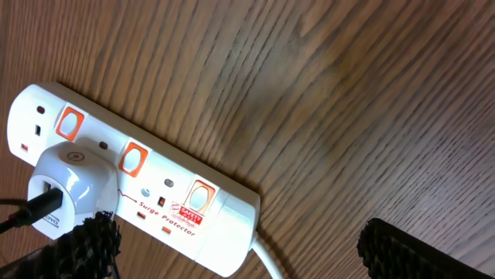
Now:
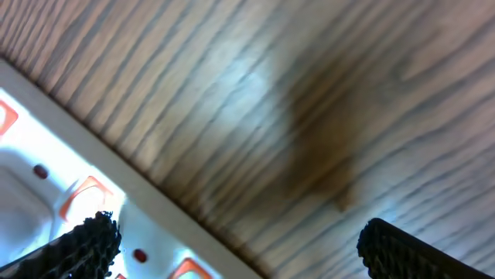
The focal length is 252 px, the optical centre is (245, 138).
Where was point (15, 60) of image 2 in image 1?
[72, 86]
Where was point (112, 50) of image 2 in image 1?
[126, 64]
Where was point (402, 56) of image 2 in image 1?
[297, 21]
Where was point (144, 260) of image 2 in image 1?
[171, 185]
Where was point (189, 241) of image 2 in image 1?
[196, 171]
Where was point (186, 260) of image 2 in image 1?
[196, 180]
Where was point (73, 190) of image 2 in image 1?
[123, 152]
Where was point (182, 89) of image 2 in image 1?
[172, 77]
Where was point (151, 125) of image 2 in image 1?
[160, 105]
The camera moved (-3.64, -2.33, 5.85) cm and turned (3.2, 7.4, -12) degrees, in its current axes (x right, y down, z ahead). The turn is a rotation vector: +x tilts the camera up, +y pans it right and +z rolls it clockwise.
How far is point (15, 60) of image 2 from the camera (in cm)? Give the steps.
Match in image 1: (72, 86)
Lens distortion: small
Corrected for the turn = (72, 86) rotated by (-3.2, -7.4, 12) degrees = (38, 55)
Parallax in x = 38 - 15 = 23 px
Pixels from centre = 38 - 245 = -207 px
Depth = (focal length × move right - pixels from centre × move ahead) / parallax = (252 × (-3.64) - (-207) × 5.85) / 23 = (-917.28 - (-1210.95)) / 23 = 293.67 / 23 = 12.8 cm
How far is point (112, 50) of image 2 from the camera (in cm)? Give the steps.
Match in image 1: (126, 64)
Lens distortion: small
Corrected for the turn = (126, 64) rotated by (-3.2, -7.4, 12) degrees = (104, 47)
Parallax in x = 104 - 112 = -8 px, too small to triangulate
Depth by eye ≈ 11.4 cm
